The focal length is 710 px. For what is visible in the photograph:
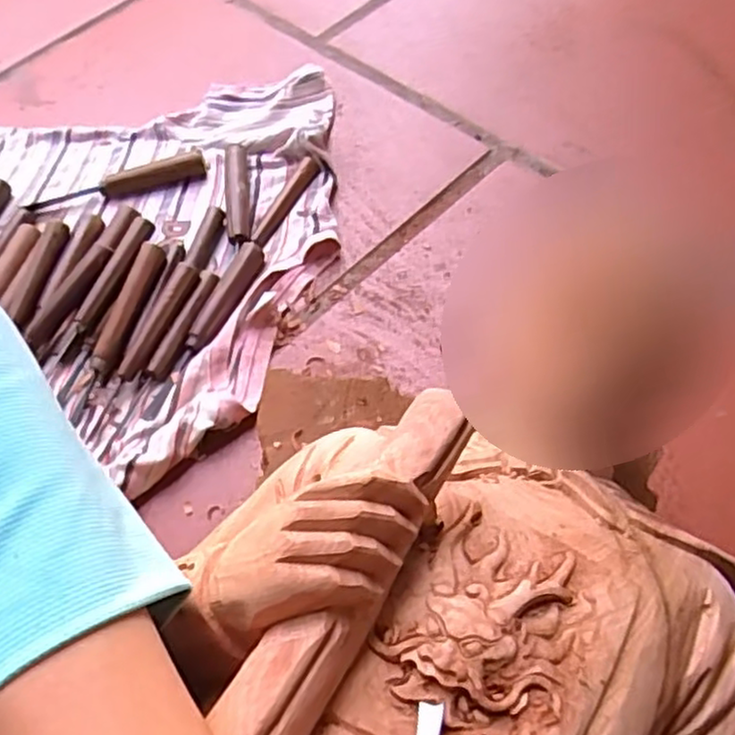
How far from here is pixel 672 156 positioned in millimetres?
647

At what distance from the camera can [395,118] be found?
744 millimetres

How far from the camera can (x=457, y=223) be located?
2.086 ft

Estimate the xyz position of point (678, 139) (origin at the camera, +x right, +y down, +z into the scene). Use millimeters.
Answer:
(292, -215, 667)

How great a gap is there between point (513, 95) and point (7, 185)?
1.717ft

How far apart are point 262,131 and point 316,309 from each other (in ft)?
0.735

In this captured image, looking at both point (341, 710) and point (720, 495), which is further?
point (720, 495)

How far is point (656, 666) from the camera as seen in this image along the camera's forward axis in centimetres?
23.0

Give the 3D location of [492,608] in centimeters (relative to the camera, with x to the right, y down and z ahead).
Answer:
(3.8, 7.3, 21.6)

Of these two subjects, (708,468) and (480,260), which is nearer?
(708,468)

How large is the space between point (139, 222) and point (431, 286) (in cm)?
25.8

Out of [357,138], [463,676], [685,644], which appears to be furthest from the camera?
[357,138]

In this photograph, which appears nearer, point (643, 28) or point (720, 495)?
point (720, 495)

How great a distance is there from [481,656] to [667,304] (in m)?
0.442

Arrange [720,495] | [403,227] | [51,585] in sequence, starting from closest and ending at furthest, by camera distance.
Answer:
1. [51,585]
2. [720,495]
3. [403,227]

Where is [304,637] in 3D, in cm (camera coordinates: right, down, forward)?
(-1.7, 7.5, 19.7)

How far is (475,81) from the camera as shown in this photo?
777mm

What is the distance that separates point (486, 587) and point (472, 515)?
35 mm

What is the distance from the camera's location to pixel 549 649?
216 mm

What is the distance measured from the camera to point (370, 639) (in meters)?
0.217

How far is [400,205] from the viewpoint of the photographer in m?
0.665

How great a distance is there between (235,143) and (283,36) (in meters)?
0.215

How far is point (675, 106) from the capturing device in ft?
2.329
